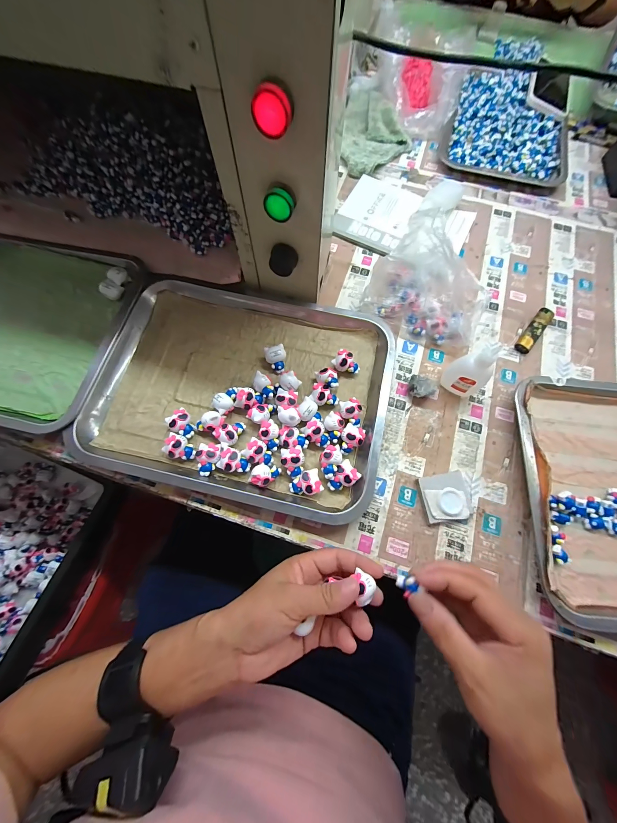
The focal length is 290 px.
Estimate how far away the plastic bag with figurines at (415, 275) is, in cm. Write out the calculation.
Opposite edges: (461, 184), (402, 327)
Physical size ≈ 18.7 cm
Size in pixels = √((461 − 402)² + (327 − 184)²) = 155 px
Depth = focal length × physical size / size in pixels = 290 × 18.7 / 155 = 35.0 cm
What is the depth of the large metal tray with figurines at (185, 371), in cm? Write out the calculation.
Opposite edges: (105, 365), (383, 434)
Physical size ≈ 34.8 cm
Size in pixels = √((383 − 105)² + (434 − 365)²) = 286 px
Depth = focal length × physical size / size in pixels = 290 × 34.8 / 286 = 35.3 cm
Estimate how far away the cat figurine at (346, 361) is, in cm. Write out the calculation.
Opposite edges: (332, 364), (358, 364)
Physical size ≈ 3.3 cm
Size in pixels = 358 − 332 = 26 px
Depth = focal length × physical size / size in pixels = 290 × 3.3 / 26 = 36.8 cm
